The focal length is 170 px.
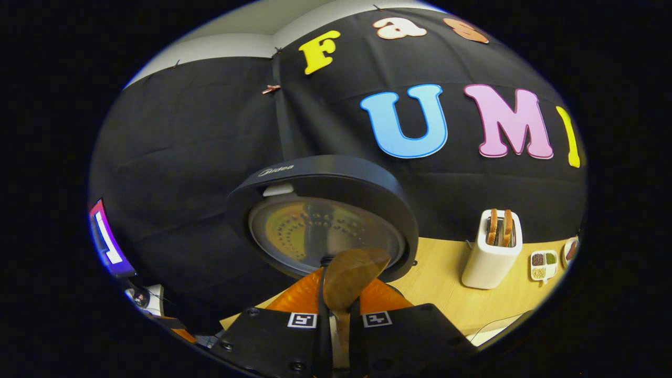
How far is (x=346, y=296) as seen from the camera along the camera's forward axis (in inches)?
3.22

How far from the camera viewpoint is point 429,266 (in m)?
0.43

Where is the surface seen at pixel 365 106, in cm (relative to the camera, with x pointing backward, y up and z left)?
(-60.1, 40.4, -11.8)

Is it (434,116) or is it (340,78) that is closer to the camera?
(434,116)

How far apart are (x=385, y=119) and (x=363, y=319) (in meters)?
0.68

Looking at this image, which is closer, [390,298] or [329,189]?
[390,298]

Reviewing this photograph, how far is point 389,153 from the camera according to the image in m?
0.62

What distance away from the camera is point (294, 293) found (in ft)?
0.29

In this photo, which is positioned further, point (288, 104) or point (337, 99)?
point (288, 104)

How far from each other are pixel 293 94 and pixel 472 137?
87.7 cm

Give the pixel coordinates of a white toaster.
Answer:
[493,252]

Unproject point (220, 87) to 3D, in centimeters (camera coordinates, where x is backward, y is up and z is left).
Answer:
(-61.2, 70.7, 68.7)

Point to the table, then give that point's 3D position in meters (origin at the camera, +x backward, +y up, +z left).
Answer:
(441,283), at (-0.339, -0.288, -0.293)

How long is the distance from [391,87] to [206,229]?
1.24 metres

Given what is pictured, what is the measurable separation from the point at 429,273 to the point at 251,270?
109.6 centimetres

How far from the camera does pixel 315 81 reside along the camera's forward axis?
2.201ft

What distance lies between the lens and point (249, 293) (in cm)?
90.1

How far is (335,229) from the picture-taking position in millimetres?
179

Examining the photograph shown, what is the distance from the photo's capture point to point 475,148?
1.344 ft

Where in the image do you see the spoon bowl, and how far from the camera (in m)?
(352,272), 0.086 m
